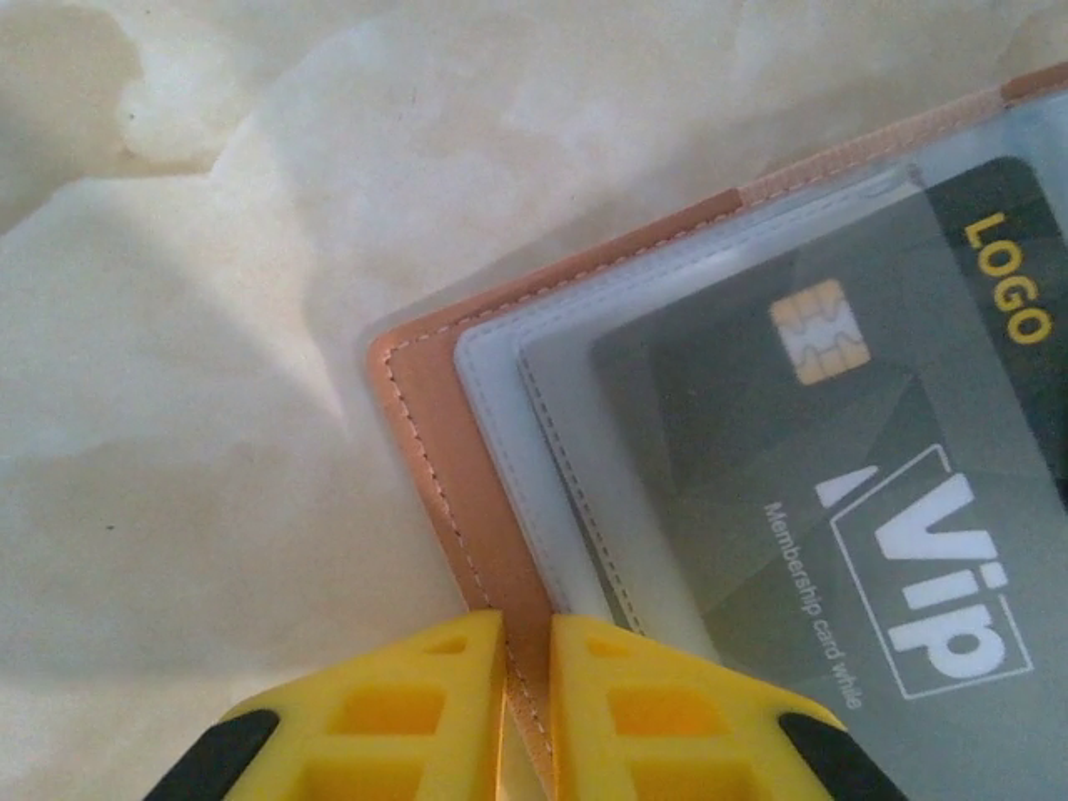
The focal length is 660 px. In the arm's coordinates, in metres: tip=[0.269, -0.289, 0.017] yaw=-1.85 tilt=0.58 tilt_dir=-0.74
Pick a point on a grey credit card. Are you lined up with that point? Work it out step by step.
Grey credit card: at (858, 479)
Spot straight below the gripper: (528, 645)
Gap right in the image ≈ 0.041 m
Gap up in the image ≈ 0.024 m
Image right, in the arm's axes = (cos(yaw), sin(yaw)) = (cos(-1.85), sin(-1.85)) = (-0.276, -0.961)
Image up, in the arm's axes = (-sin(yaw), cos(yaw)) = (0.961, -0.276)
Move = gap right × image right + gap up × image up = 0.041 × (-0.276, -0.961) + 0.024 × (0.961, -0.276) = (0.012, -0.046) m
Target = tip + move = (0.269, -0.289) + (0.012, -0.046) = (0.281, -0.335) m
Distance to move = √(0.012² + (-0.046)²) = 0.048 m
Lined up (within 0.02 m)? 0.048 ≥ 0.02, so no
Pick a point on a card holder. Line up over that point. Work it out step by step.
Card holder: at (521, 446)
Spot straight below the gripper: (528, 645)
Gap right in the image ≈ -0.003 m
Gap up in the image ≈ 0.028 m
Image right, in the arm's axes = (cos(yaw), sin(yaw)) = (cos(-1.85), sin(-1.85)) = (-0.276, -0.961)
Image up, in the arm's axes = (-sin(yaw), cos(yaw)) = (0.961, -0.276)
Move = gap right × image right + gap up × image up = -0.003 × (-0.276, -0.961) + 0.028 × (0.961, -0.276) = (0.028, -0.005) m
Target = tip + move = (0.269, -0.289) + (0.028, -0.005) = (0.297, -0.294) m
Distance to move = √(0.028² + (-0.005)²) = 0.028 m
Lined up before moving (within 0.02 m)? 0.028 ≥ 0.02, so no
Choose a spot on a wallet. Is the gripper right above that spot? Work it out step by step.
Wallet: at (758, 433)
Spot straight below the gripper: (528, 645)
Gap right in the image ≈ 0.028 m
Gap up in the image ≈ 0.031 m
Image right, in the arm's axes = (cos(yaw), sin(yaw)) = (cos(-1.85), sin(-1.85)) = (-0.276, -0.961)
Image up, in the arm's axes = (-sin(yaw), cos(yaw)) = (0.961, -0.276)
Move = gap right × image right + gap up × image up = 0.028 × (-0.276, -0.961) + 0.031 × (0.961, -0.276) = (0.022, -0.035) m
Target = tip + move = (0.269, -0.289) + (0.022, -0.035) = (0.291, -0.324) m
Distance to move = √(0.022² + (-0.035)²) = 0.041 m
Lined up (within 0.02 m)? 0.041 ≥ 0.02, so no
